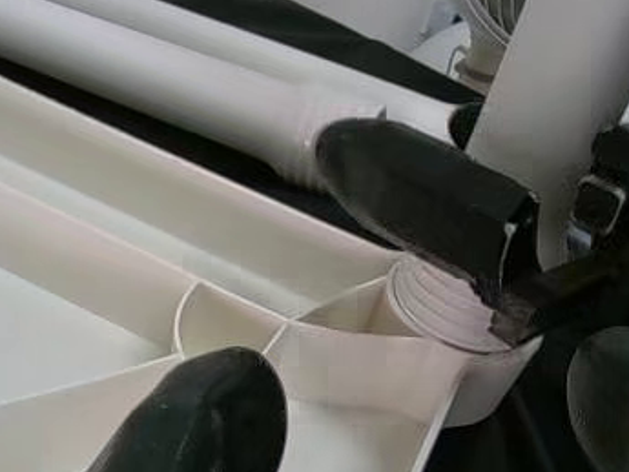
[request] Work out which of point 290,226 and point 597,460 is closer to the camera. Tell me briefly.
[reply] Pretty sure it's point 597,460.
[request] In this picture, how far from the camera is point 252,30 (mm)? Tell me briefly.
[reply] Looks like 475 mm.
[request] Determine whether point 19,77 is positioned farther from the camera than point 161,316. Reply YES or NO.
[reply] YES
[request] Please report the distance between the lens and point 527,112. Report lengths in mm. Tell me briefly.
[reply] It's about 192 mm away.
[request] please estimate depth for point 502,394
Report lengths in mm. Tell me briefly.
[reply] Roughly 242 mm from the viewpoint.
